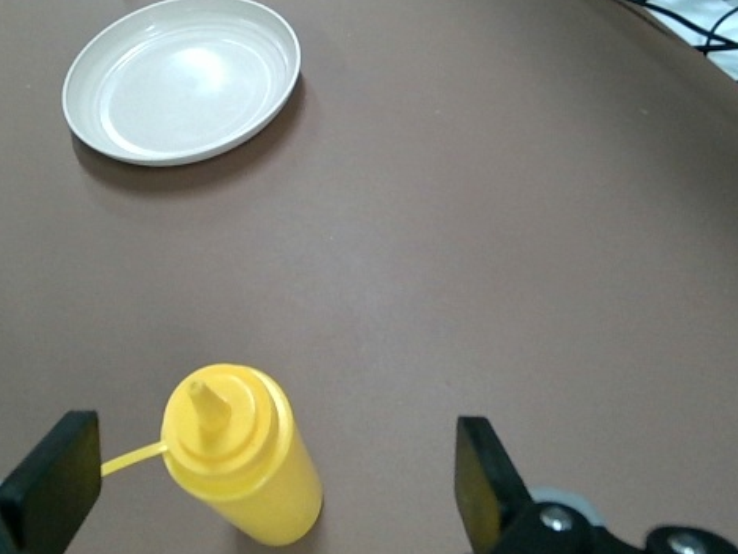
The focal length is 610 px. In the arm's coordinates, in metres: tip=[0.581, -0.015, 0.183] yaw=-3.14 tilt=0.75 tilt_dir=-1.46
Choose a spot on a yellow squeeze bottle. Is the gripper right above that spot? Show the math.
Yellow squeeze bottle: at (233, 449)
Where the gripper would land: (339, 533)
Error right in the picture ≈ -0.022 m
Error up in the picture ≈ 0.004 m
Picture right, in the arm's axes = (cos(yaw), sin(yaw)) = (cos(-3.14), sin(-3.14)) = (-1.000, -0.002)
Picture up, in the arm's axes = (-sin(yaw), cos(yaw)) = (0.002, -1.000)
Move = error right · picture right + error up · picture up = -0.022 · (-1.000, -0.002) + 0.004 · (0.002, -1.000) = (0.022, -0.004) m
Goal = tip + move = (0.581, -0.015) + (0.022, -0.004) = (0.603, -0.019) m
Length of the move = √(0.022² + (-0.004)²) = 0.022 m
Lined up (within 0.02 m)? 0.022 ≥ 0.02, so no
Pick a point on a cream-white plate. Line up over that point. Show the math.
Cream-white plate: at (181, 79)
Where the gripper would land: (339, 533)
Error right in the picture ≈ -0.126 m
Error up in the picture ≈ 0.353 m
Picture right, in the arm's axes = (cos(yaw), sin(yaw)) = (cos(-3.14), sin(-3.14)) = (-1.000, -0.002)
Picture up, in the arm's axes = (-sin(yaw), cos(yaw)) = (0.002, -1.000)
Move = error right · picture right + error up · picture up = -0.126 · (-1.000, -0.002) + 0.353 · (0.002, -1.000) = (0.127, -0.353) m
Goal = tip + move = (0.581, -0.015) + (0.127, -0.353) = (0.708, -0.368) m
Length of the move = √(0.127² + (-0.353)²) = 0.375 m
Lined up before moving (within 0.02 m)? 0.375 ≥ 0.02, so no
